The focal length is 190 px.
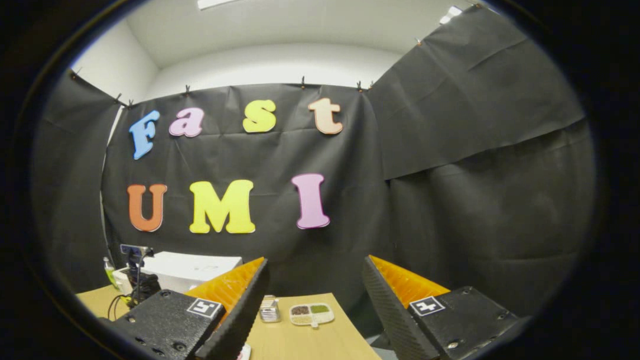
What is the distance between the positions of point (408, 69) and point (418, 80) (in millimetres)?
120

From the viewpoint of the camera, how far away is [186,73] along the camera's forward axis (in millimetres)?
1018

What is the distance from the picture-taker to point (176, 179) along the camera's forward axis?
0.809 m

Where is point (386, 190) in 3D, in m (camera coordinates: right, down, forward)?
(0.382, 0.063, 1.035)

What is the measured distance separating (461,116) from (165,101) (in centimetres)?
161.0

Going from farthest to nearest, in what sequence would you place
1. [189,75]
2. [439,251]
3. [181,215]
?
[189,75], [181,215], [439,251]

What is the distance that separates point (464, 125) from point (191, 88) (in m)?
1.574

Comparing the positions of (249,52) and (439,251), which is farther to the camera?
(249,52)

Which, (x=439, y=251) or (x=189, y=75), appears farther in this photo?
(x=189, y=75)

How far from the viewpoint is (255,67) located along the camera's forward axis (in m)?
1.178

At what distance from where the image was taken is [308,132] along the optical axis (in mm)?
1055

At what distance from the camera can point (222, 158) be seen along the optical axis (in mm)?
902

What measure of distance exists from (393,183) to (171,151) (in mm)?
1279

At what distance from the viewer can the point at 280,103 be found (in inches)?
42.76

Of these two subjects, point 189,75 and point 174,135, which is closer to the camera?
point 174,135

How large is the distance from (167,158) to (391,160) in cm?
127.2

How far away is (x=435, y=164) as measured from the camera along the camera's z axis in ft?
2.327

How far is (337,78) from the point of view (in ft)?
4.228

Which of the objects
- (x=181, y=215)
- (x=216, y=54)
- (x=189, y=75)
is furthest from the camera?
(x=216, y=54)

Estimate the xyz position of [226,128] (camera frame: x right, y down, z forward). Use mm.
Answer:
(-525, -337, 950)

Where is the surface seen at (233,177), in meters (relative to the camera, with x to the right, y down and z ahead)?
(-0.442, -0.020, 0.904)

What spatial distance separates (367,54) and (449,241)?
76.85 inches

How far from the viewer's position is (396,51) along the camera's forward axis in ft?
5.419
